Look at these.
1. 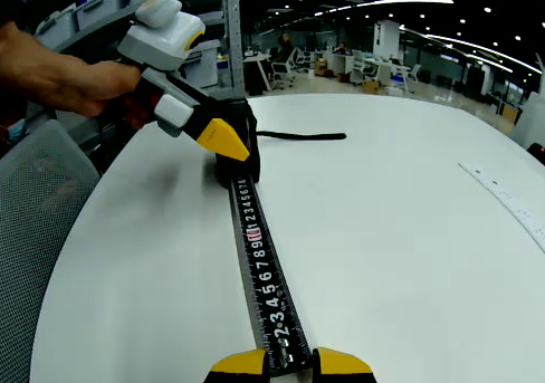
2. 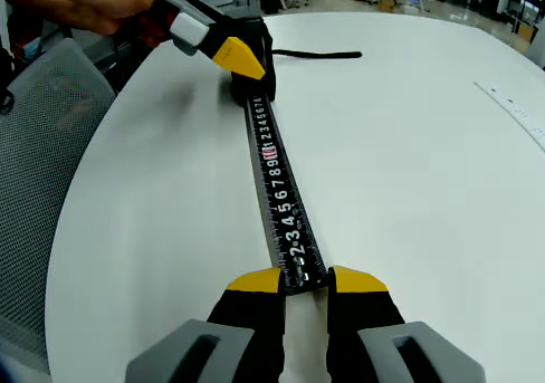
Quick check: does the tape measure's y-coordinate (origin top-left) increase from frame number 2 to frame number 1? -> yes
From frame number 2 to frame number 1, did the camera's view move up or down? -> up
